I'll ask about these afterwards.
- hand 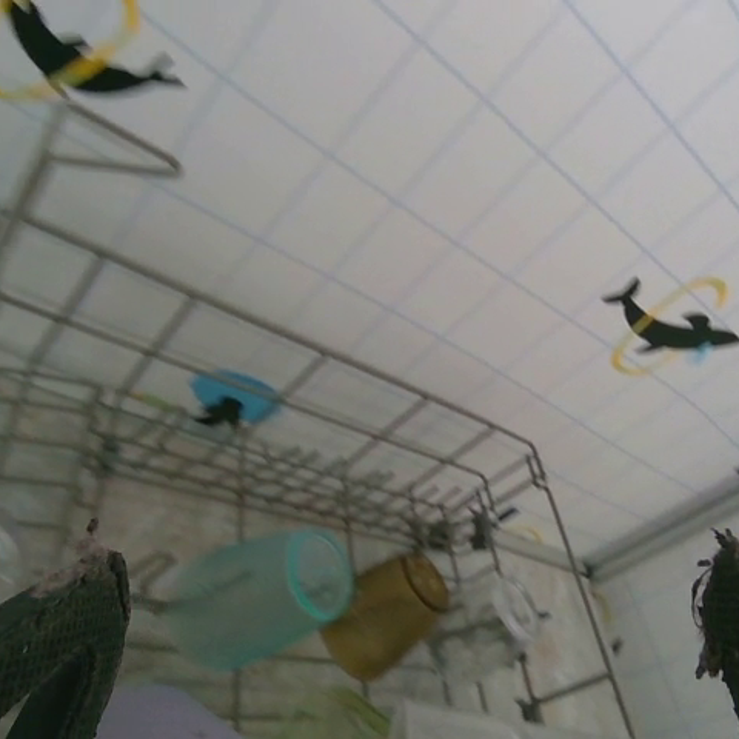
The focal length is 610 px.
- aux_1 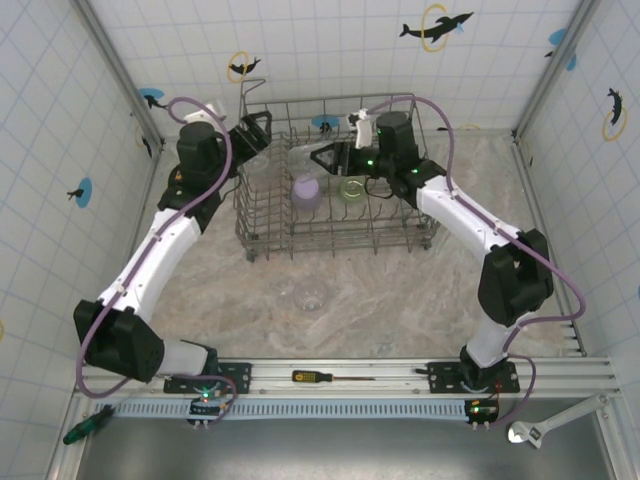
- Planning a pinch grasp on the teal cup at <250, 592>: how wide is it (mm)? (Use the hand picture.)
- About 72mm.
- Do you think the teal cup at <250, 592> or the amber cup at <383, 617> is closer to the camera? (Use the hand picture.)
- the teal cup
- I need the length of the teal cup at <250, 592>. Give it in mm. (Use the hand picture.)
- It's about 122mm long.
